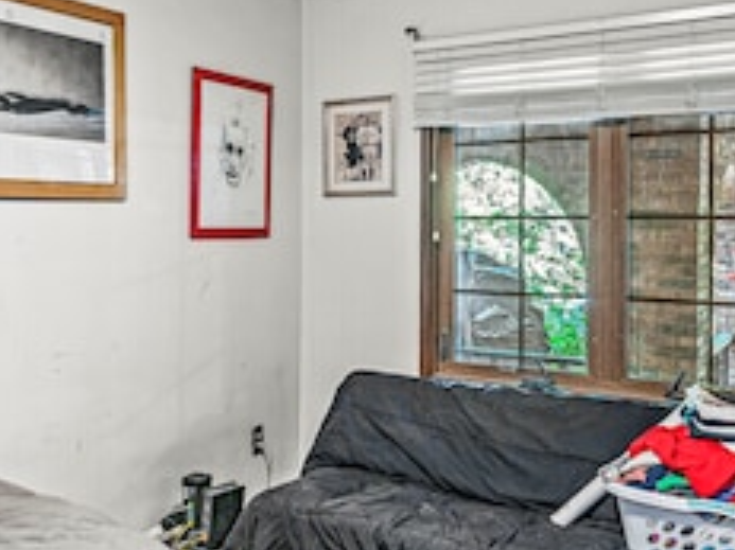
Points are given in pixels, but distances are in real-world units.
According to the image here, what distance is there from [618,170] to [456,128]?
692mm

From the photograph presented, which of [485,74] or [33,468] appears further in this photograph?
[485,74]

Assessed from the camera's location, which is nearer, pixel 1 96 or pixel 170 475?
pixel 1 96

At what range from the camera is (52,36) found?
309cm

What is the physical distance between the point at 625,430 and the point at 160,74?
209cm

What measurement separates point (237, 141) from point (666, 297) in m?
1.77

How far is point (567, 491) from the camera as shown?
3552 mm

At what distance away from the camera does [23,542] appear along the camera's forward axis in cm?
199

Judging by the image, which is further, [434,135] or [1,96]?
[434,135]

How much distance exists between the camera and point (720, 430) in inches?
128

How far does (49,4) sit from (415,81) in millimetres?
1749

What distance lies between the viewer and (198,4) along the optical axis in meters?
3.84

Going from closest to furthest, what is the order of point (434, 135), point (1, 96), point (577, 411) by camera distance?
1. point (1, 96)
2. point (577, 411)
3. point (434, 135)

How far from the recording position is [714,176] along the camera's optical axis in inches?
152

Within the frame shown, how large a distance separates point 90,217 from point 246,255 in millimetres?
993

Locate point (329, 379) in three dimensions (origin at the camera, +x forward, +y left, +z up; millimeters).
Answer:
(4608, 203, -480)

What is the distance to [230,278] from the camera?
4112 mm

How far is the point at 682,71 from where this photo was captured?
3.81 m

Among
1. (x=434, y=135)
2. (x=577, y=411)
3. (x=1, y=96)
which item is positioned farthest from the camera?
(x=434, y=135)

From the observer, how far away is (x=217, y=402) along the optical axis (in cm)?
405

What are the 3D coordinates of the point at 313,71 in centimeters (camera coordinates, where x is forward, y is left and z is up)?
(456, 27, 95)

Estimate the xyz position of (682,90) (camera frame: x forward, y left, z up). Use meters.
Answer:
(3.81, -1.11, 0.68)

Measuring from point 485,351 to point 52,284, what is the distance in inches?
75.9
